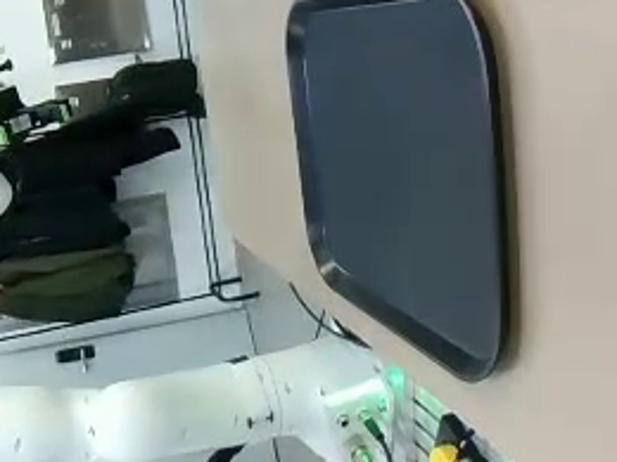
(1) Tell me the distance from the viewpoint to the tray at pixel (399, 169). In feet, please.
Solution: about 2.1 feet
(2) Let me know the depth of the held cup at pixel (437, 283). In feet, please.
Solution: not in frame
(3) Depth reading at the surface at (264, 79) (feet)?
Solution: about 3.0 feet
